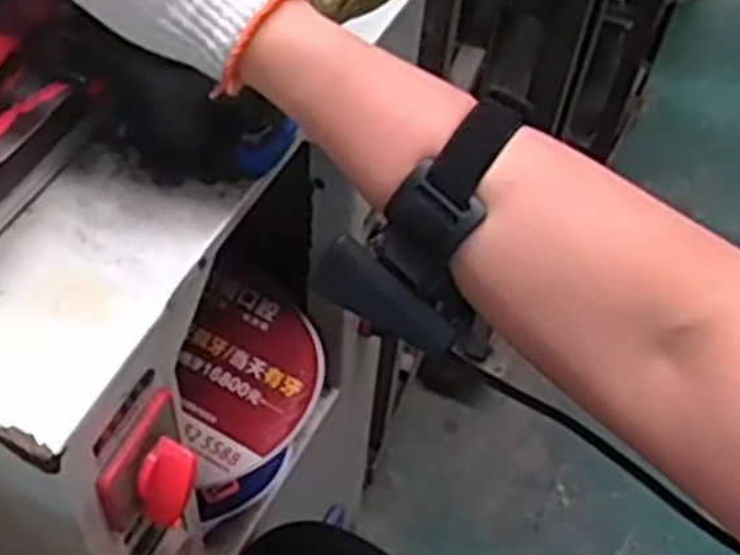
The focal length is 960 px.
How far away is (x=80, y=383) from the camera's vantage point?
1.356 ft

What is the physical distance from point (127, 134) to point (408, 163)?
0.184 m

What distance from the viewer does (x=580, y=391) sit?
0.409 meters

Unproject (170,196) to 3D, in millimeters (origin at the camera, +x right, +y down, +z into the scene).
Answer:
(-103, -42, 486)

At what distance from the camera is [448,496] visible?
4.354 feet

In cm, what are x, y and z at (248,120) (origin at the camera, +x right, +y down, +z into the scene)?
(-6.2, -8.0, 48.4)

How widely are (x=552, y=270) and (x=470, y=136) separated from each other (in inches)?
2.56

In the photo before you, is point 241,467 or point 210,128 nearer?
point 210,128

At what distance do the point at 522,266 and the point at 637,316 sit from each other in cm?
4.7

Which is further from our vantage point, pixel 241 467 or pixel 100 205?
pixel 241 467

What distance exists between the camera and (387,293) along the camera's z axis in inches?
17.05

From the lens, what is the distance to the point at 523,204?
0.394 meters

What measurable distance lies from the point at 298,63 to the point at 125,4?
7.9 cm

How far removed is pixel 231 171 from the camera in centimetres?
49.1

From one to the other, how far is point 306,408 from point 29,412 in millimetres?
380

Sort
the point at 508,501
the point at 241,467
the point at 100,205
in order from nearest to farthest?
the point at 100,205
the point at 241,467
the point at 508,501

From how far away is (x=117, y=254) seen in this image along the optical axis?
458mm

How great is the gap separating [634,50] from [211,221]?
1117 millimetres

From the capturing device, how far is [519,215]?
394mm

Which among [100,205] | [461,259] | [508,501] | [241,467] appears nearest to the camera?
[461,259]

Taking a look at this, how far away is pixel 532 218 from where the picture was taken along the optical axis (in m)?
0.392

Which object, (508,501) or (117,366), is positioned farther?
(508,501)

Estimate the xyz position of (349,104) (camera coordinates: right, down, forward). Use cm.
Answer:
(-0.9, -7.3, 40.8)
